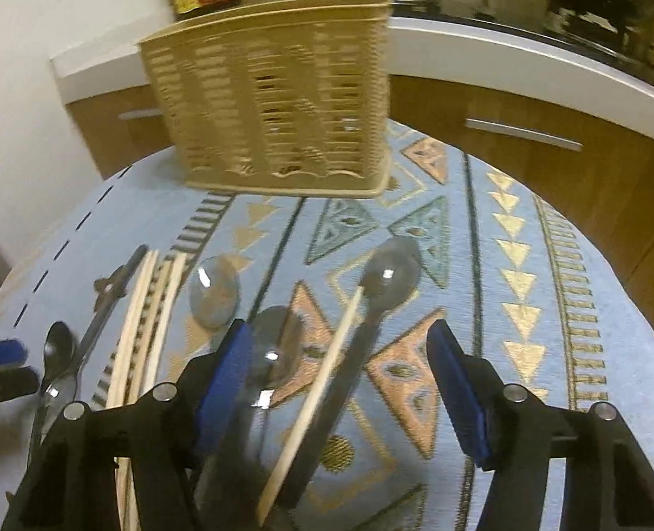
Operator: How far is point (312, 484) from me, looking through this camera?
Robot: Depth: 13.4 cm.
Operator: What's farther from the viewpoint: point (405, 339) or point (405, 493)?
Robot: Point (405, 339) is the more distant one.
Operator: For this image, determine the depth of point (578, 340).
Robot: Close to 15.9 cm.
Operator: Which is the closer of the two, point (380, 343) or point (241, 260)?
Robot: Point (380, 343), by the look of it.
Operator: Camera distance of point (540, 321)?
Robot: About 17.2 cm.
